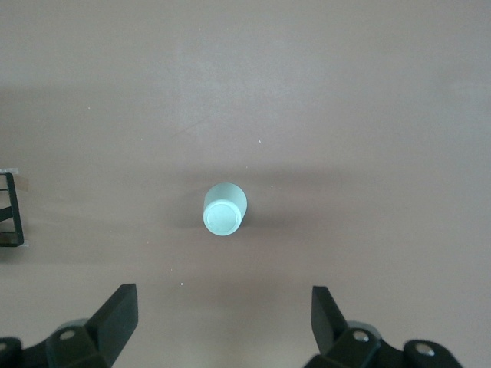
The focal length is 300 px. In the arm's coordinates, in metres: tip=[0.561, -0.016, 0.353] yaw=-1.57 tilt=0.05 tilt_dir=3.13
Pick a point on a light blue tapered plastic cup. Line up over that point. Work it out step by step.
Light blue tapered plastic cup: at (225, 201)
Where the gripper would land: (239, 185)
Offset right in the image: about -0.019 m
Offset up in the image: about -0.010 m
Image right, in the arm's axes = (cos(yaw), sin(yaw)) = (cos(-1.57), sin(-1.57)) = (0.001, -1.000)
Image up, in the arm's axes = (-sin(yaw), cos(yaw)) = (1.000, 0.001)
Move = offset right * image right + offset up * image up = -0.019 * (0.001, -1.000) + (-0.010) * (1.000, 0.001) = (-0.010, 0.019) m
Target = tip + move = (0.561, -0.016) + (-0.010, 0.019) = (0.551, 0.003) m
Length of the move = sqrt((-0.010)^2 + 0.019^2) = 0.021 m
Lined up to begin with (within 0.02 m)? 0.021 >= 0.02, so no
